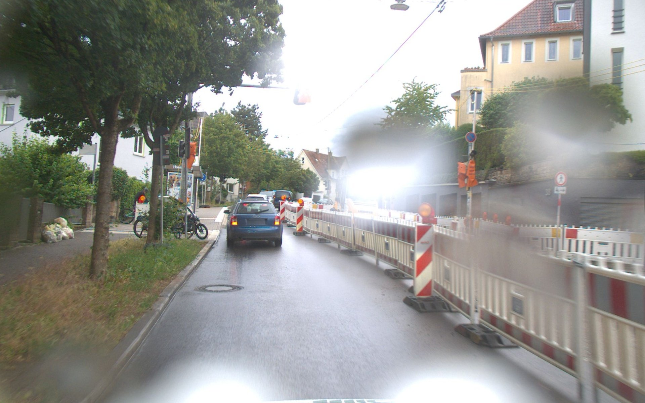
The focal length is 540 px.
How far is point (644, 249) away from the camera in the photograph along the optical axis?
1743cm

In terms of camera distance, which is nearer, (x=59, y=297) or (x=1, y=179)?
(x=59, y=297)

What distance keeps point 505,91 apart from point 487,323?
1368 inches

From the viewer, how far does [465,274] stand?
6801mm

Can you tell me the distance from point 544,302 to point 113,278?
6.51m

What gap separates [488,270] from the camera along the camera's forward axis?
20.5 feet

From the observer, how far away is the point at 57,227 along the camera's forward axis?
16.2 m

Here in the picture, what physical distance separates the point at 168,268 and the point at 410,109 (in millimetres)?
52470

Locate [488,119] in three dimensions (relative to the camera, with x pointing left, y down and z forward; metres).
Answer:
(-10.15, -4.76, 34.27)

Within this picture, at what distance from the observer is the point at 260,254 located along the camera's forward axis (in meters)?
15.1

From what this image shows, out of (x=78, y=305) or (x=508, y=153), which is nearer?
(x=78, y=305)

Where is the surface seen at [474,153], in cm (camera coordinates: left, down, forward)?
(-580, -168, 2147)

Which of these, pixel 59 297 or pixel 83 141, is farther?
pixel 83 141

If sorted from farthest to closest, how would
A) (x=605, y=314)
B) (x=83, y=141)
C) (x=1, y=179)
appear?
(x=1, y=179), (x=83, y=141), (x=605, y=314)

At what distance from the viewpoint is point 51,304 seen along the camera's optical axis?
6.36 meters

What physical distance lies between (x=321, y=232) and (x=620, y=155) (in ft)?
34.2

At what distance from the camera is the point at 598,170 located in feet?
59.5

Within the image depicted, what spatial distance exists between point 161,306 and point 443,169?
23.7m

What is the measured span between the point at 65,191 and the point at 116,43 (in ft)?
43.3

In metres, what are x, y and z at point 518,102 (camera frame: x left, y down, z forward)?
(-11.84, -5.64, 33.60)

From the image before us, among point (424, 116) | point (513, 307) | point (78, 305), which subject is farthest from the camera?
point (424, 116)

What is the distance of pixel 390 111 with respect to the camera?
59.8 metres

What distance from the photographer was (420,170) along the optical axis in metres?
33.0
